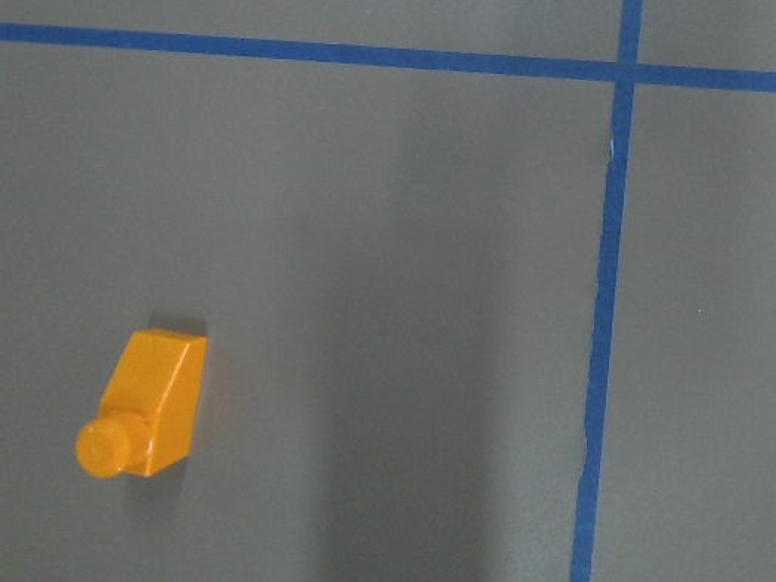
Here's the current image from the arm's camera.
Q: will need to grip the orange block at <139, 435>, how wide is it
Don't use digits.
A: four centimetres
Q: Longest side of the orange block at <139, 435> — how long? Don't use digits.
A: seven centimetres
